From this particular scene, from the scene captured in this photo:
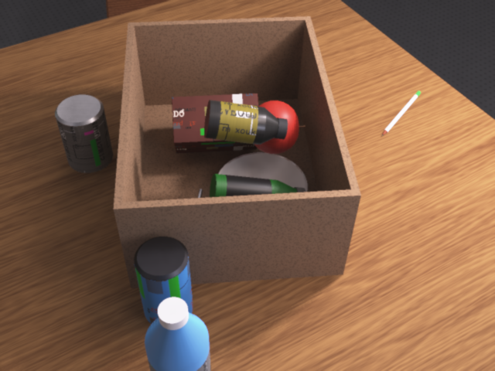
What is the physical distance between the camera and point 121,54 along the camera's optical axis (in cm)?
123.2

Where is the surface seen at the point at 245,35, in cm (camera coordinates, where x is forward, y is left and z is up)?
(103.1, 0.3, 25.0)

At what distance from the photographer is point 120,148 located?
0.805 meters

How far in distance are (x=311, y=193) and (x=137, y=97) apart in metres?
0.375

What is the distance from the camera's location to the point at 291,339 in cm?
81.0

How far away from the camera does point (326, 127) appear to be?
890 mm

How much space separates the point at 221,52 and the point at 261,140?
0.256m

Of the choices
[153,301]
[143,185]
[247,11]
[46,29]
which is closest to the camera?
[153,301]

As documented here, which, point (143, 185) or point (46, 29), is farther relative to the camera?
point (46, 29)

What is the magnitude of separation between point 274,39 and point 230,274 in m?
0.420

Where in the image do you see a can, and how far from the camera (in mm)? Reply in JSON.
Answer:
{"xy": [84, 133], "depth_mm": 941}

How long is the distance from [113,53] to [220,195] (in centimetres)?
51.6

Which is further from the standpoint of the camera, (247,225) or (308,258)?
(308,258)

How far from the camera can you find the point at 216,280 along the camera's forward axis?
2.834ft

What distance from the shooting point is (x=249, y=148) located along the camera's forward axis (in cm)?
104.1

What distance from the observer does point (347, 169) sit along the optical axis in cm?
78.6

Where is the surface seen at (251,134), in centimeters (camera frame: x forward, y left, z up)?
(85.6, -0.6, 7.1)

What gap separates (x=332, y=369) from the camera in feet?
2.567
